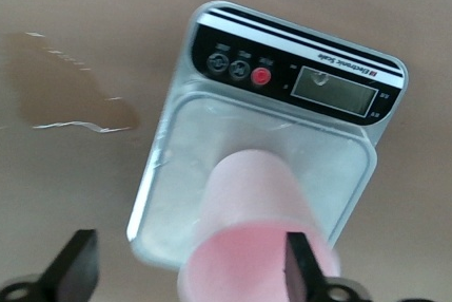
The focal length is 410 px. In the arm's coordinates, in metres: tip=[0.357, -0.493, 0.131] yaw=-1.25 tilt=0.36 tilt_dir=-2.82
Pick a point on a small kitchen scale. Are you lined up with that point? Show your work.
Small kitchen scale: at (298, 73)
Spot straight below the gripper: (200, 116)
Offset right in the picture: about 0.062 m
Offset up in the picture: about 0.028 m
Picture right, in the arm's axes = (cos(yaw), sin(yaw)) = (cos(-1.25), sin(-1.25)) = (0.315, -0.949)
Picture up, in the arm's axes = (-sin(yaw), cos(yaw)) = (0.949, 0.315)
Move = offset right * picture right + offset up * picture up = 0.062 * (0.315, -0.949) + 0.028 * (0.949, 0.315) = (0.046, -0.050) m
New position = tip + move = (0.357, -0.493) + (0.046, -0.050) = (0.403, -0.543) m
Length of the move = sqrt(0.046^2 + (-0.050)^2) = 0.068 m
Lined up (within 0.02 m)? 0.068 >= 0.02, so no
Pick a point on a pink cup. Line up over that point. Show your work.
Pink cup: at (248, 229)
Spot straight below the gripper: (200, 116)
Offset right in the picture: about 0.026 m
Offset up in the picture: about -0.023 m
Picture right, in the arm's axes = (cos(yaw), sin(yaw)) = (cos(-1.25), sin(-1.25)) = (0.315, -0.949)
Picture up, in the arm's axes = (-sin(yaw), cos(yaw)) = (0.949, 0.315)
Move = offset right * picture right + offset up * picture up = 0.026 * (0.315, -0.949) + (-0.023) * (0.949, 0.315) = (-0.014, -0.032) m
New position = tip + move = (0.357, -0.493) + (-0.014, -0.032) = (0.343, -0.525) m
Length of the move = sqrt((-0.014)^2 + (-0.032)^2) = 0.035 m
Already lined up (within 0.02 m)? 0.035 >= 0.02, so no
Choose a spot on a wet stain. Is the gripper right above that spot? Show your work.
Wet stain: at (67, 90)
Spot straight below the gripper: (200, 116)
Offset right in the picture: about -0.094 m
Offset up in the picture: about 0.007 m
Picture right, in the arm's axes = (cos(yaw), sin(yaw)) = (cos(-1.25), sin(-1.25)) = (0.315, -0.949)
Picture up, in the arm's axes = (-sin(yaw), cos(yaw)) = (0.949, 0.315)
Move = offset right * picture right + offset up * picture up = -0.094 * (0.315, -0.949) + 0.007 * (0.949, 0.315) = (-0.023, 0.091) m
New position = tip + move = (0.357, -0.493) + (-0.023, 0.091) = (0.334, -0.402) m
Length of the move = sqrt((-0.023)^2 + 0.091^2) = 0.094 m
Lined up (within 0.02 m)? 0.094 >= 0.02, so no
